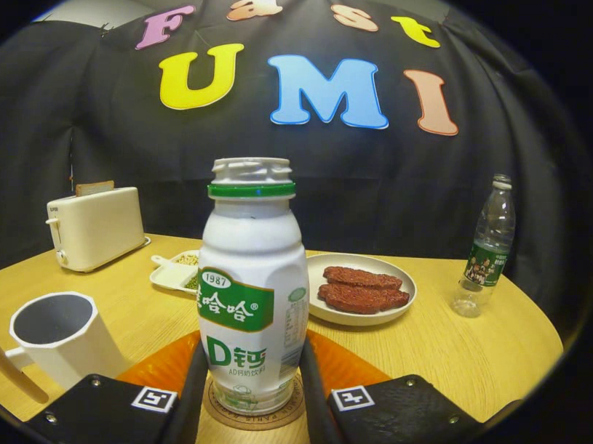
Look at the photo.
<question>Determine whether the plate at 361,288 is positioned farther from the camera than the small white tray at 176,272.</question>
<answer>no</answer>
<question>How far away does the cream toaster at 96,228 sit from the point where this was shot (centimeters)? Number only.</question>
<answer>40.3</answer>
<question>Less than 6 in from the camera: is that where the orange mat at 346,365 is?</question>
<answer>yes</answer>
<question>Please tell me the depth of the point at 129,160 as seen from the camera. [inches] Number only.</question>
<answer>29.7</answer>
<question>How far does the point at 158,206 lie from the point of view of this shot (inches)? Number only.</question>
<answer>30.9</answer>
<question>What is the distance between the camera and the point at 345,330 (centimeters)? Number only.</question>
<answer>27.0</answer>
